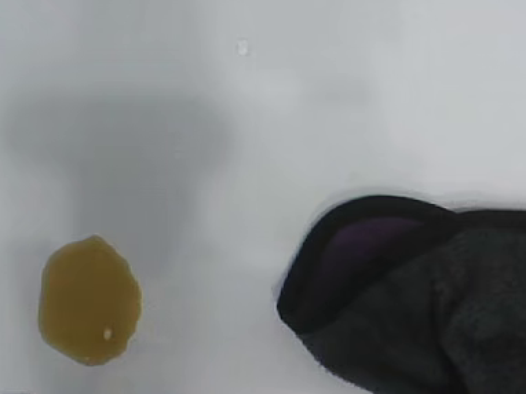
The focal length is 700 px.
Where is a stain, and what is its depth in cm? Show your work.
Position in the image: (91, 294)
Endpoints: (85, 364), (96, 236)
Size in pixels = sqrt((96 - 85)^2 + (364 - 236)^2) = 128 px
Actual size: about 5.4 cm
Distance from the camera = focal length * actual size / size in pixels = 700 * 5.4 / 128 = 29.5 cm
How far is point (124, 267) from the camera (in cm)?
29.9
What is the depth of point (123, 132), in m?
0.306
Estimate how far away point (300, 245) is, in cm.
27.9
